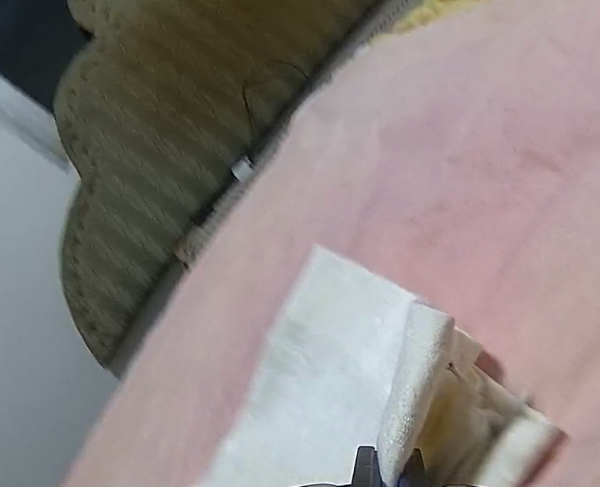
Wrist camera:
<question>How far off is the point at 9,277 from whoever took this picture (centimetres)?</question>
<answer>151.8 centimetres</answer>
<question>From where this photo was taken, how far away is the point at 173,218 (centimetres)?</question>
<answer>154.5 centimetres</answer>
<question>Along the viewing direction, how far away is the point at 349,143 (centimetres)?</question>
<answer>55.7 centimetres</answer>
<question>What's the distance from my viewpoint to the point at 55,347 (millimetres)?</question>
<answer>1561 millimetres</answer>
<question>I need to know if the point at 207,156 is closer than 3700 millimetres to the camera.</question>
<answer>yes</answer>
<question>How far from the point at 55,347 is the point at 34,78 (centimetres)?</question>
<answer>78.8 centimetres</answer>
